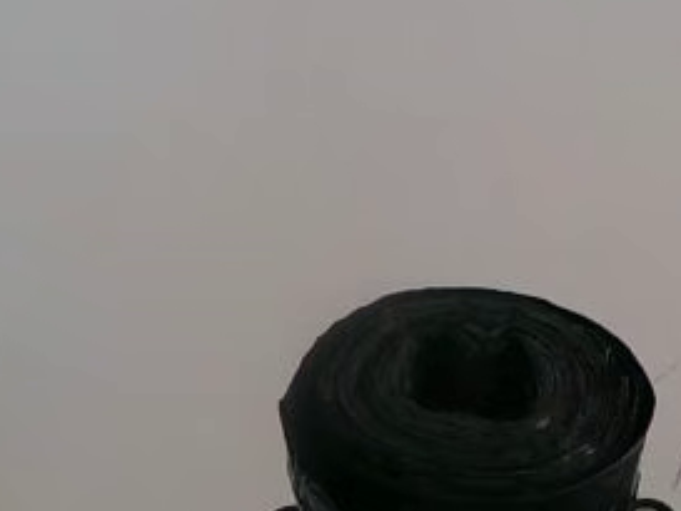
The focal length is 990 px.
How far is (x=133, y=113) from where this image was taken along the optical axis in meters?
0.35

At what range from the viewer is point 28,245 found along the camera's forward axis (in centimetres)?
34.7

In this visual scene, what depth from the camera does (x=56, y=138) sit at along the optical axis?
1.120 ft

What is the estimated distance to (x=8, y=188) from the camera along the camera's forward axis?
338 mm

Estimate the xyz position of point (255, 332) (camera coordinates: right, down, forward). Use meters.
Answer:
(-0.033, 0.032, 0.401)

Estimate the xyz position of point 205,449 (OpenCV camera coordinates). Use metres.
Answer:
(-0.054, 0.079, 0.402)

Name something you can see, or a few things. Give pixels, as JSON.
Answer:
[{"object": "garbage bag", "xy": [472, 427]}]

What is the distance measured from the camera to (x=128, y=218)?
36.2cm

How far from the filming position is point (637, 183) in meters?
0.48

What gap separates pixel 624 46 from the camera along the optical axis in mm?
453

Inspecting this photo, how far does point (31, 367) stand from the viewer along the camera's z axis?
35.7 centimetres

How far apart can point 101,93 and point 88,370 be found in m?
0.10

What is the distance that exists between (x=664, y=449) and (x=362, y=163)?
264 mm

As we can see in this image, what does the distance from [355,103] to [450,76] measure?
4.6 centimetres

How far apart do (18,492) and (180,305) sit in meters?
0.09
